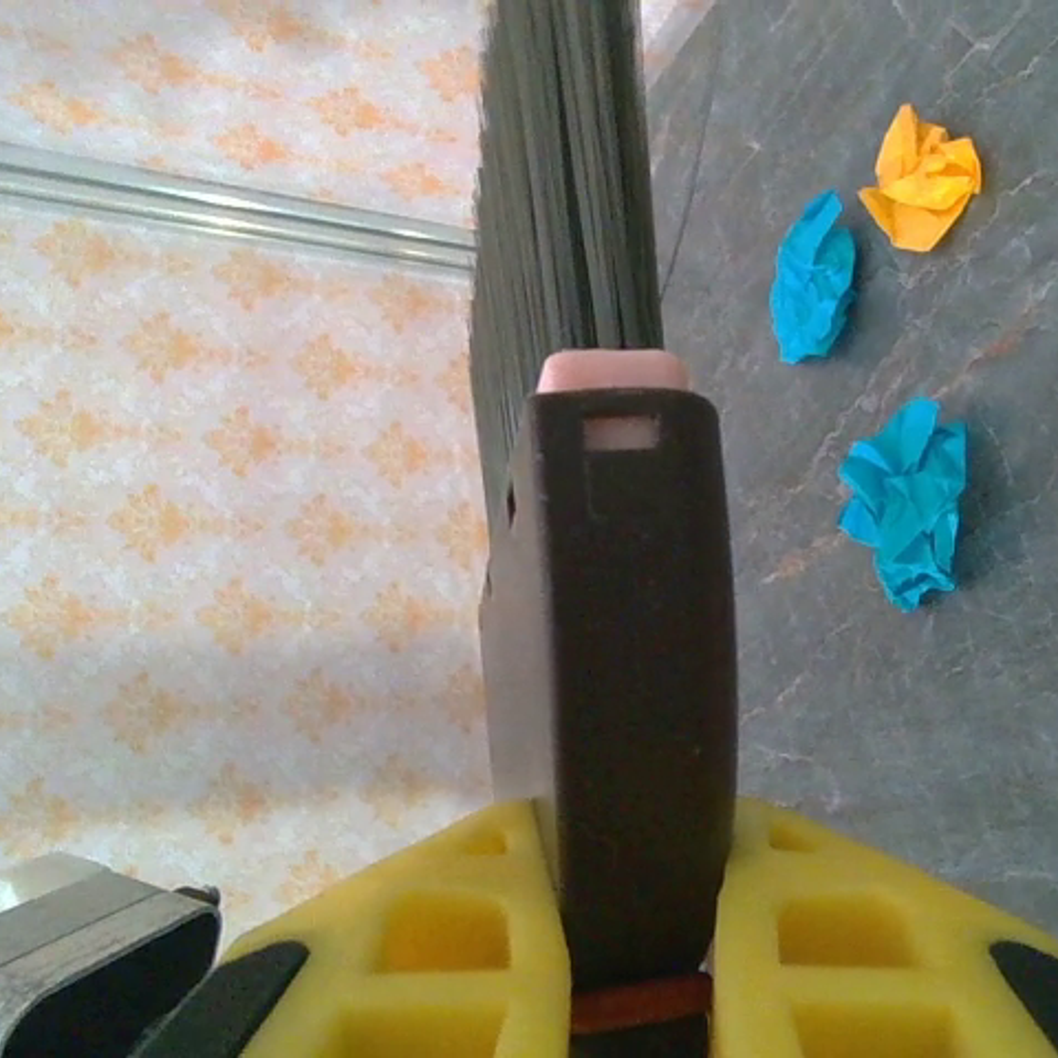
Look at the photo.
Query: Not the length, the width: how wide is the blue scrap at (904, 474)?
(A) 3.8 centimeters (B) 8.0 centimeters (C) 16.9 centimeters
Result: A
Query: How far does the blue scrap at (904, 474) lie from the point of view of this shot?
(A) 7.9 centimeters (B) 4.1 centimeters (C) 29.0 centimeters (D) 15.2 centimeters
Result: C
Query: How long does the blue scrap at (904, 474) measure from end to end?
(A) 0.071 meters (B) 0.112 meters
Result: A
